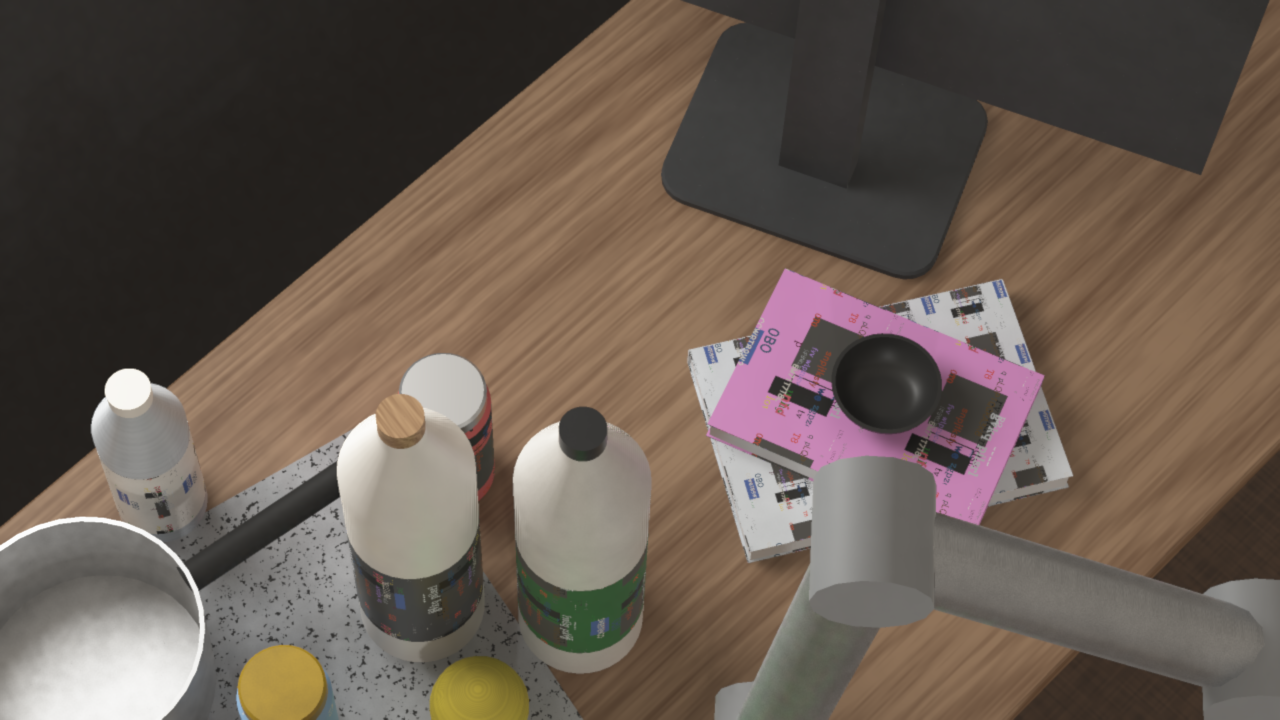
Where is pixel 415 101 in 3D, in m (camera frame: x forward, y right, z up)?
(2.575, -0.200, 0.230)

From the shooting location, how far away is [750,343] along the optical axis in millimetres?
2098

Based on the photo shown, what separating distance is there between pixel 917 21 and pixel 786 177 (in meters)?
0.221

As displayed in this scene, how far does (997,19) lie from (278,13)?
2.002 feet

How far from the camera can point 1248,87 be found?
2.254 m

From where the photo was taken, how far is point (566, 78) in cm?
224.3

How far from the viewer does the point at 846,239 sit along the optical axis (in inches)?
85.60

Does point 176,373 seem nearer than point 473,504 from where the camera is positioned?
No

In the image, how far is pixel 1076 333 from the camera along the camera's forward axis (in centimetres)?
215.5

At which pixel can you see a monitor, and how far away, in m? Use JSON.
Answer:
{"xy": [923, 134], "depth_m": 2.217}

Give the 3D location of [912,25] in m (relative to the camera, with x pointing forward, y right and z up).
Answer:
(2.023, 0.190, 0.234)

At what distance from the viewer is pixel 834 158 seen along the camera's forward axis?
2.162m

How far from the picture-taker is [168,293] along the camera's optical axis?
246.5 centimetres

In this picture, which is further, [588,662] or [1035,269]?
[1035,269]

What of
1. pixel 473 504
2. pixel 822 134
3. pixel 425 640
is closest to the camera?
pixel 473 504

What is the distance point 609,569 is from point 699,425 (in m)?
0.272

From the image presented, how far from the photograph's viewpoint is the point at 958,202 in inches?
86.36

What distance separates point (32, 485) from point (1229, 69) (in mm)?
1134
